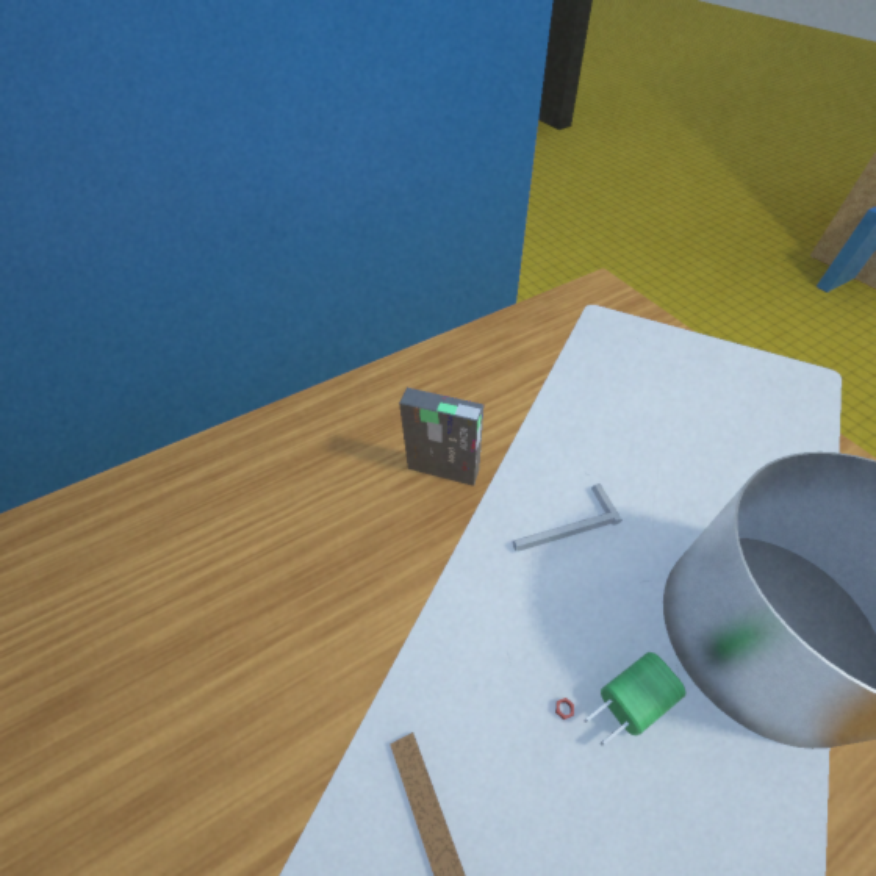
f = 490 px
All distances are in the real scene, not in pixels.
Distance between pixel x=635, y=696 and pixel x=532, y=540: 0.11 m
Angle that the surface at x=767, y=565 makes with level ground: 0 deg
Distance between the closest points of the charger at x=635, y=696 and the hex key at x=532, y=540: 0.09 m
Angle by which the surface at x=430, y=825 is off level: 0 deg
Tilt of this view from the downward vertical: 38 deg
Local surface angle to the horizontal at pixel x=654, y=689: 0 deg
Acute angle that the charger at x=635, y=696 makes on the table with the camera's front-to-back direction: 60 deg
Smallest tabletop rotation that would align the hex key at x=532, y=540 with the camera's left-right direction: 17 deg
